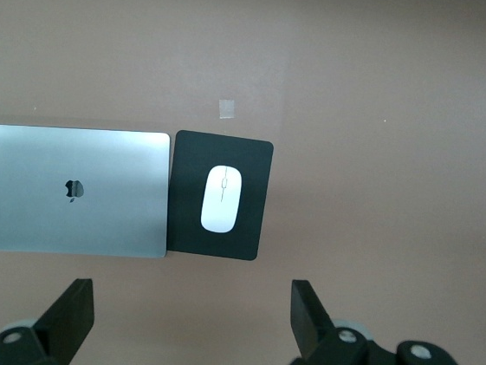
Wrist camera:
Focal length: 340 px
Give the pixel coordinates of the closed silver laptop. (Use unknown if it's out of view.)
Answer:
<74, 191>
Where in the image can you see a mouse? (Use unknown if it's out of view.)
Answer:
<220, 199>
